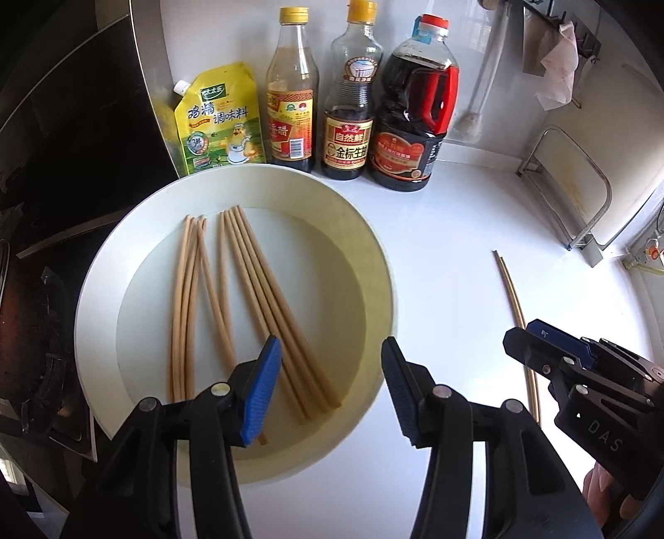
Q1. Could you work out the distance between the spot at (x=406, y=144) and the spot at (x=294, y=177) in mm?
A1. 155 mm

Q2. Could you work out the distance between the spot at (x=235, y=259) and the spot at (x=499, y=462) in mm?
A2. 258 mm

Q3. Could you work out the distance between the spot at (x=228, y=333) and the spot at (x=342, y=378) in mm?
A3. 106 mm

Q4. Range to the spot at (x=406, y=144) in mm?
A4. 283 mm

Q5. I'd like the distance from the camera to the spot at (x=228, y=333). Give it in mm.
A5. 208 mm

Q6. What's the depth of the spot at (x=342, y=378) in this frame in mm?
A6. 197 mm

